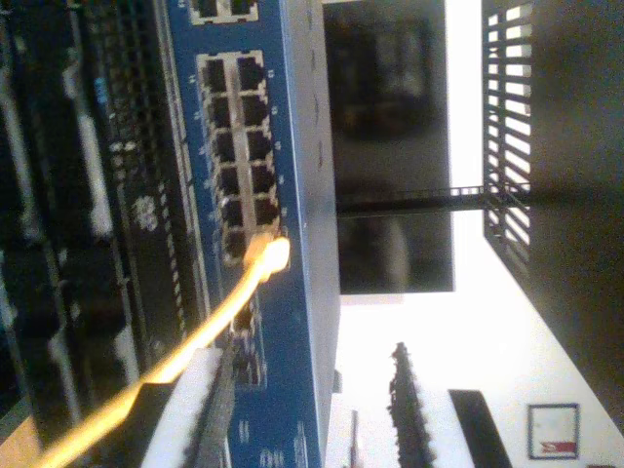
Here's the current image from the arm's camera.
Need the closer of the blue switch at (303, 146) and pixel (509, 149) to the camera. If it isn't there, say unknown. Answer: the blue switch at (303, 146)
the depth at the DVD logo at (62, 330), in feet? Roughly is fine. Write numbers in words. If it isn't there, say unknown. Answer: unknown
